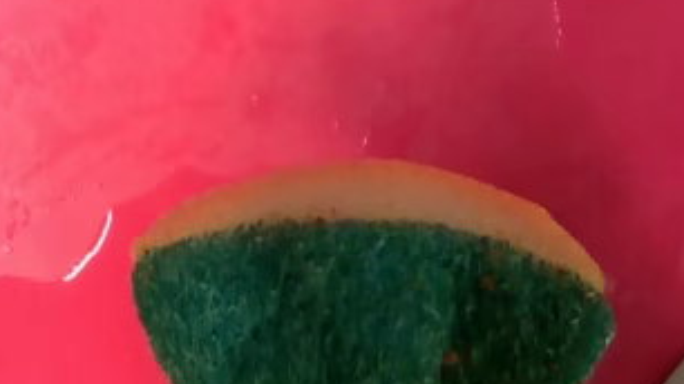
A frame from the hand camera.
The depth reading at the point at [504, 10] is 211 millimetres.
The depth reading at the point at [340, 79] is 201 millimetres.
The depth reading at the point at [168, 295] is 83 millimetres.
